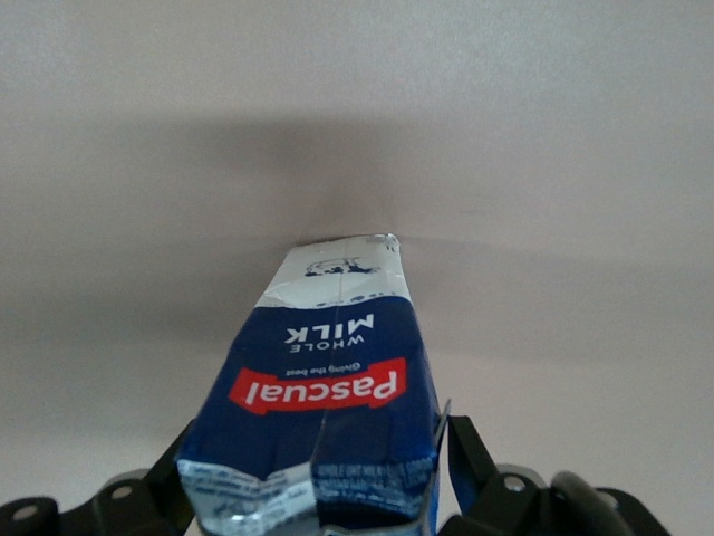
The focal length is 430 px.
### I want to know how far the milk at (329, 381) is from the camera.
~136 mm

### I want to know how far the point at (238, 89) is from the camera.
~260 mm

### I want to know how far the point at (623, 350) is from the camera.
~318 mm

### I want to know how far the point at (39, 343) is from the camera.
~338 mm

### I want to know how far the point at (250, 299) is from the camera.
~315 mm

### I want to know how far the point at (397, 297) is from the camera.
~189 mm

